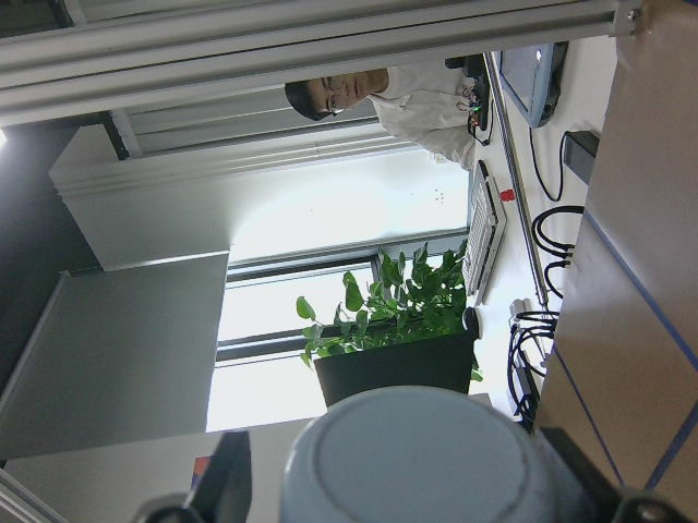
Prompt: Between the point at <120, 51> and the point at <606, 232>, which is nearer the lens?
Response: the point at <120, 51>

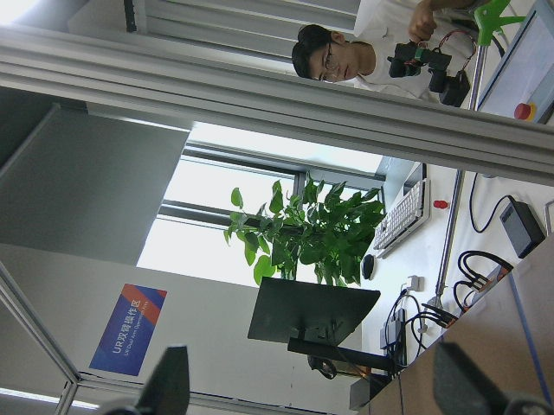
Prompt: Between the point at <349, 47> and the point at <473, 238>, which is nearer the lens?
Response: the point at <473, 238>

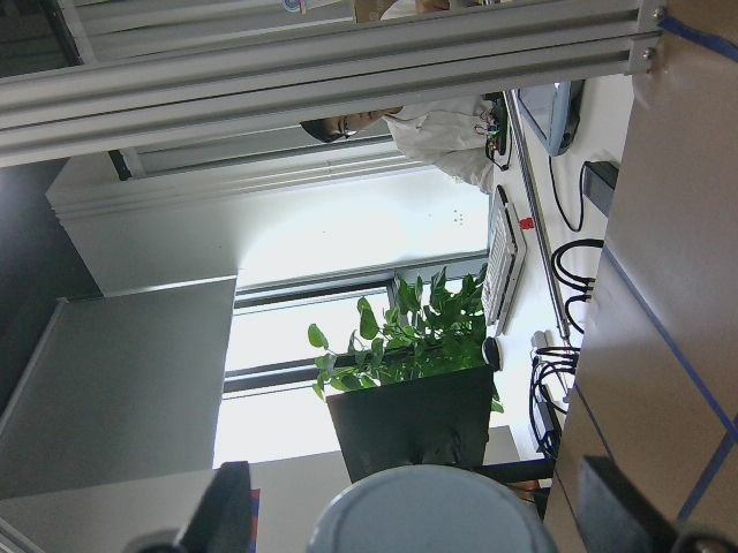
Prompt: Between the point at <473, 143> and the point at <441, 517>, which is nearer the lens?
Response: the point at <441, 517>

